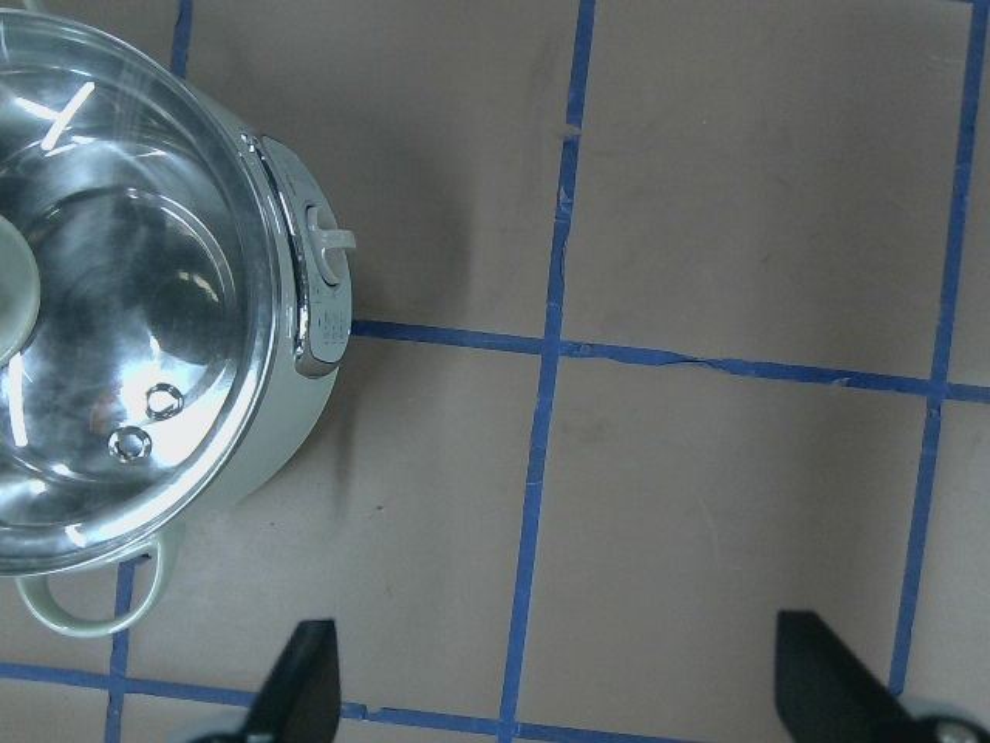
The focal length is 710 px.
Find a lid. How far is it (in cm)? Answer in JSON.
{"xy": [135, 375], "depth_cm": 39.6}
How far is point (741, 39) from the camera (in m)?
0.428
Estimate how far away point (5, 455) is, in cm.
37.1
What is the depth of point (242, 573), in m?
0.441
